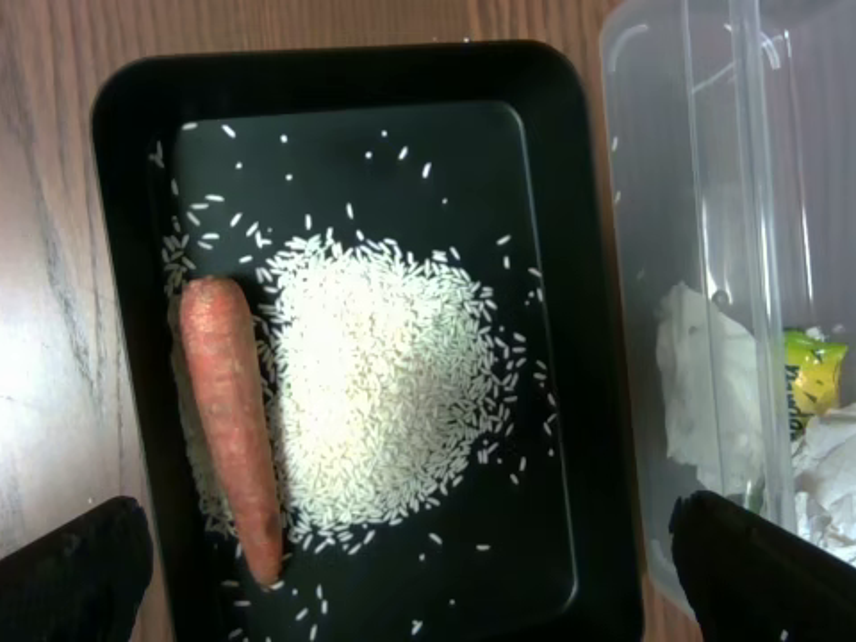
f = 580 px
How wide does the hand have to open to take the carrot stick? Tell me briefly. -> Best guess: 2.3 cm.
How much is the distance from the carrot stick seen at (x=229, y=419) to the black tray seen at (x=118, y=213)? Tell me briefly. -> 8.5 cm or so.
Camera-wise, the carrot stick or the wrapper, which is closer? Tell me briefly. -> the carrot stick
how long is the carrot stick
Tell me briefly. -> It's about 12.6 cm long.
